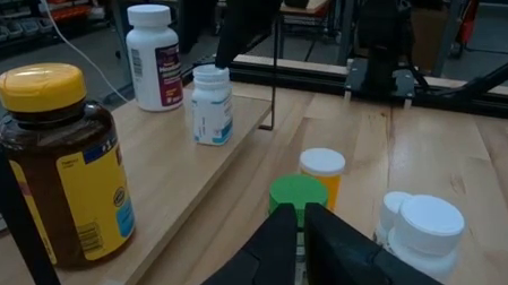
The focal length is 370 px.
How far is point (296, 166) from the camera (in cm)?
48.2
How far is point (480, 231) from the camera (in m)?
0.386
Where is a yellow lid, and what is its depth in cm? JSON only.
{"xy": [41, 87], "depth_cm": 20.8}
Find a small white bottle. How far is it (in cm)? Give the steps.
Pixel: (152, 39)
Edges: (148, 5), (158, 111)
Size in pixels = √((158 - 148)² + (111 - 5)²) = 106 px
Actual size ≈ 13.3 cm
Distance from the camera = focal length · actual size / size in pixels = 370 · 13.3 / 106 = 46.4 cm
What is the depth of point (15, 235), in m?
0.166
